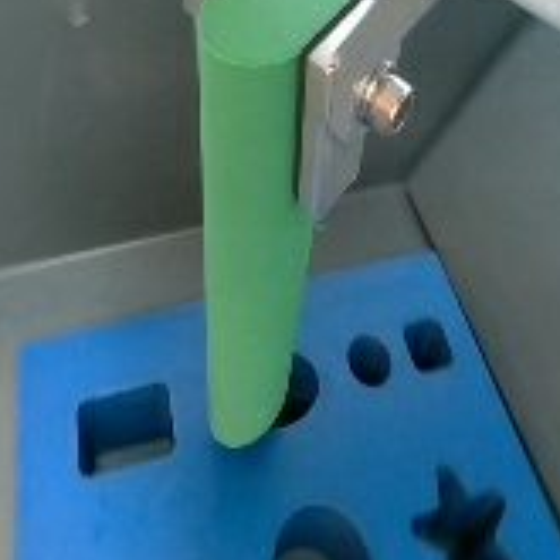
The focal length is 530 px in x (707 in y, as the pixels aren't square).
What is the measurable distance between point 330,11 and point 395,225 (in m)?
0.280

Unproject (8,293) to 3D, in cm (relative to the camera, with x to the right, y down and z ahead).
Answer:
(-17.2, 0.7, 32.4)

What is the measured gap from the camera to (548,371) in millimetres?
311

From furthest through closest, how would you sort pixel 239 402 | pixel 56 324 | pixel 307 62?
pixel 56 324
pixel 239 402
pixel 307 62

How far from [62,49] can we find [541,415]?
1.016 ft

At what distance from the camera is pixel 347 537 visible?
24.7cm

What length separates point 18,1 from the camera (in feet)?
0.864

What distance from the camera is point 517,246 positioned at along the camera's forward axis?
1.103 feet

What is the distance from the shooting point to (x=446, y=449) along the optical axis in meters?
0.258

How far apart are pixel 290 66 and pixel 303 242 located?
0.049 meters

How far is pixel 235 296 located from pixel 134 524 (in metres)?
0.112

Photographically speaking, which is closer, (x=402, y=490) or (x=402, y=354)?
(x=402, y=490)

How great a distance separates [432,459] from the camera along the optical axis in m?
0.255

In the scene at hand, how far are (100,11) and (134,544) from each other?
206 mm

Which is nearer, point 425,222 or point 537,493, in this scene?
point 537,493

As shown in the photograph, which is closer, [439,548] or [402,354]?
[439,548]

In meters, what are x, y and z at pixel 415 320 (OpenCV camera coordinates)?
(0.072, 0.016, 0.290)

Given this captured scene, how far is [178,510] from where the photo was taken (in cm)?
23.0

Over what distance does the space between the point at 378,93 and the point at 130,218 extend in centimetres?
26.3

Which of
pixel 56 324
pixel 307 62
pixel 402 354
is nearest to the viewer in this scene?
pixel 307 62

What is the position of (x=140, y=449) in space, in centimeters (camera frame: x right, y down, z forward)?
(-7.6, 7.0, 28.8)

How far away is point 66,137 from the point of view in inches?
12.02

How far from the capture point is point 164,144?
1.078ft
